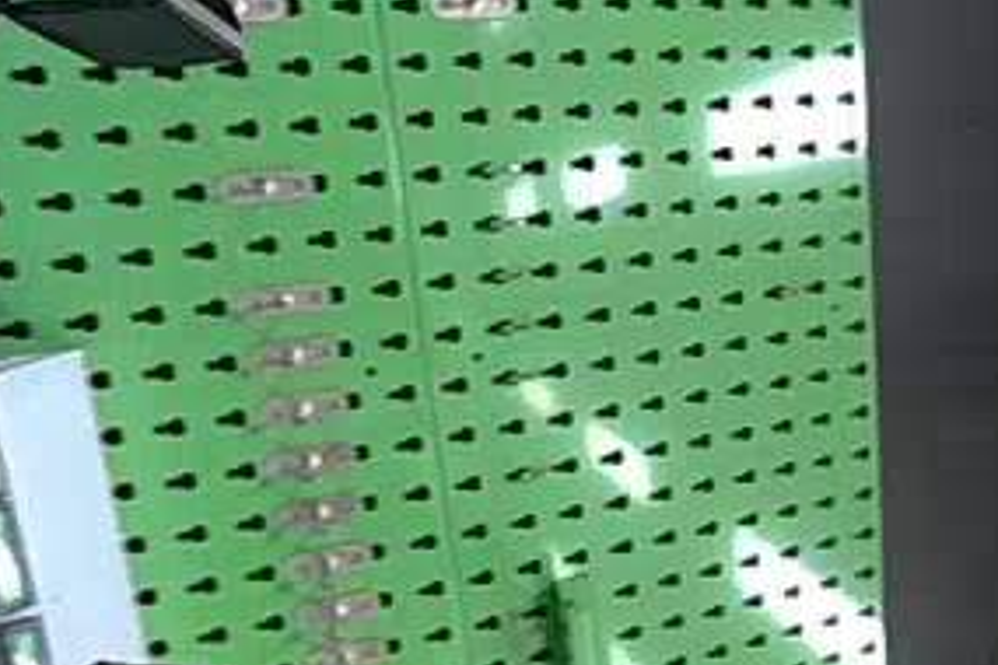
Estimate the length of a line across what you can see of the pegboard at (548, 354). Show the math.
True span ≈ 76.2 cm
Edges: (87, 358), (868, 352)
Span in pixels = √((868 - 87)² + (358 - 352)²) = 781 px
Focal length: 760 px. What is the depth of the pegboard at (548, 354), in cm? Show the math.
Distance from the camera = focal length × true span / span in pixels = 760 × 76.2 / 781 = 74.2 cm
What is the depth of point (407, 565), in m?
0.73
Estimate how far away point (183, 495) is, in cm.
66.4
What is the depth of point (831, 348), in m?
0.84
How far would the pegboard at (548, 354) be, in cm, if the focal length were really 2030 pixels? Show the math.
Distance from the camera = focal length × true span / span in pixels = 2030 × 76.2 / 781 = 198.1 cm
